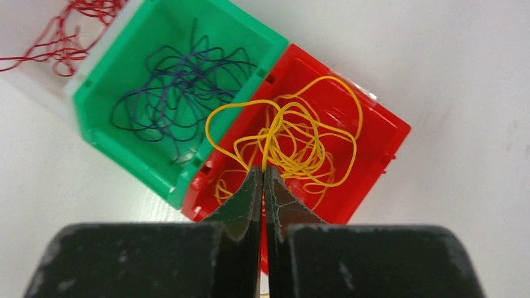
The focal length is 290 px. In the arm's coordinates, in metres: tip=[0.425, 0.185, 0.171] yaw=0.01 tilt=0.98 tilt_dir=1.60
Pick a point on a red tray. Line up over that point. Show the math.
Red tray: pixel (298, 68)
Spot straight below the gripper: (267, 167)
Error right in the image ≈ 0.026 m
Error up in the image ≈ 0.083 m
Image right, in the arm's axes = (cos(yaw), sin(yaw)) = (cos(0.01), sin(0.01)) = (1.000, 0.010)
Image up, in the arm's axes = (-sin(yaw), cos(yaw)) = (-0.010, 1.000)
Move = error right · image right + error up · image up = 0.026 · (1.000, 0.010) + 0.083 · (-0.010, 1.000) = (0.025, 0.083) m
Goal = tip + move = (0.425, 0.185) + (0.025, 0.083) = (0.450, 0.268) m
Length of the move = √(0.025² + 0.083²) = 0.087 m
Lined up before the move (within 0.02 m)? 0.087 ≥ 0.02, so no
